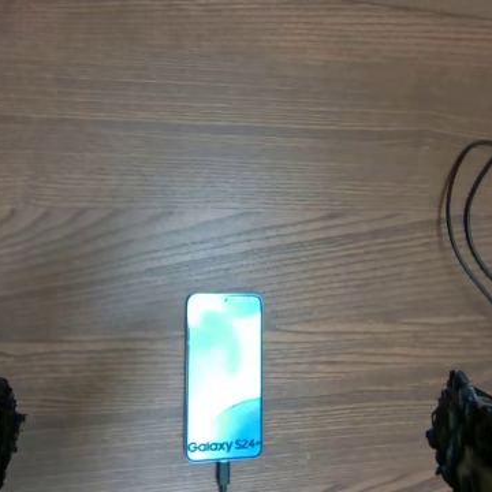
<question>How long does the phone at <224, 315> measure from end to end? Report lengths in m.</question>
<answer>0.157</answer>
